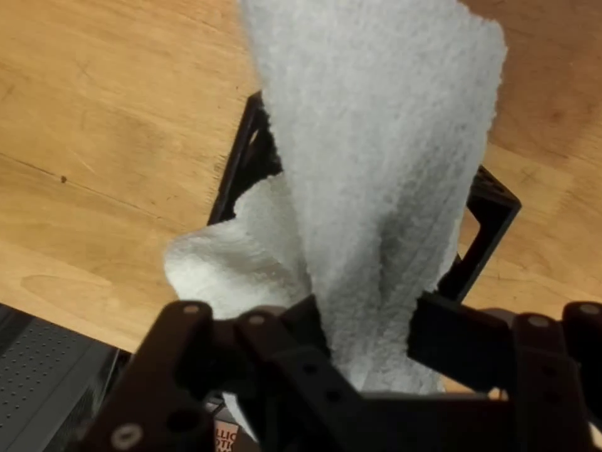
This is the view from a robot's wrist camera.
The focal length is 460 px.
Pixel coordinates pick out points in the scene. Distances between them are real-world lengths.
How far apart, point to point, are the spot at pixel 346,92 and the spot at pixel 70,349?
~1222 mm

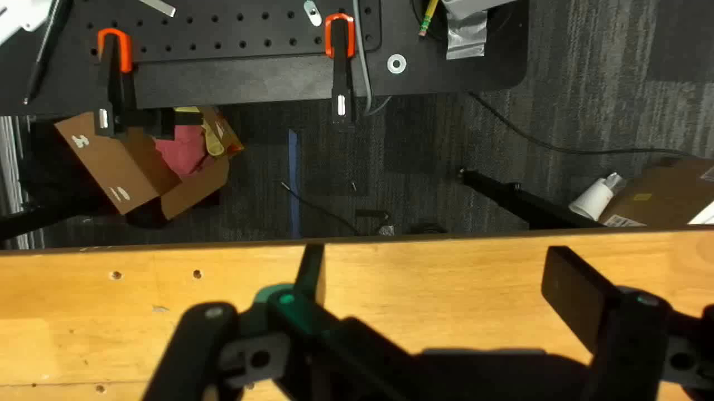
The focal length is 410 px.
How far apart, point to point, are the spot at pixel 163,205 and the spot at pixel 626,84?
~1376 mm

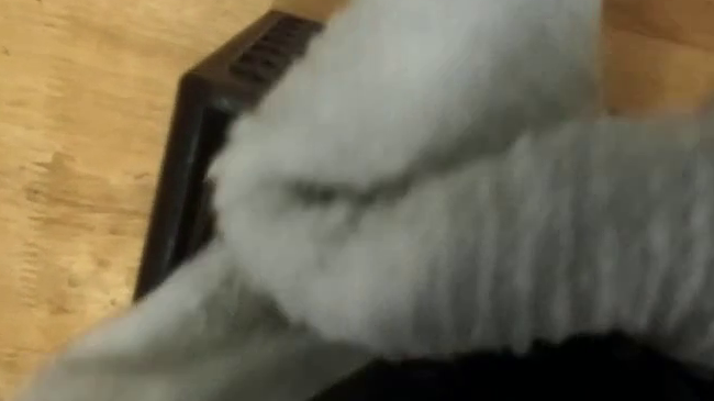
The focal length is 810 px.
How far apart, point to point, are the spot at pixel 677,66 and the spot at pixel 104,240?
~199 mm

